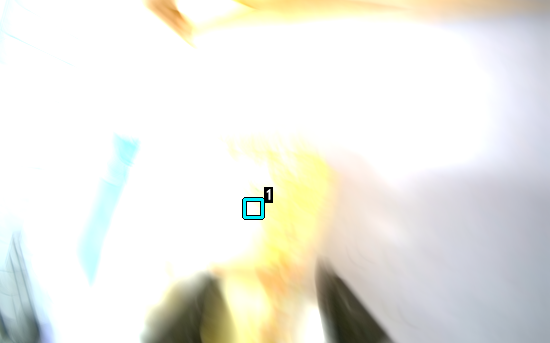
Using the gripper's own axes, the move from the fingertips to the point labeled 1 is 0.7 cm left, 3.8 cm up and 0.5 cm forward.
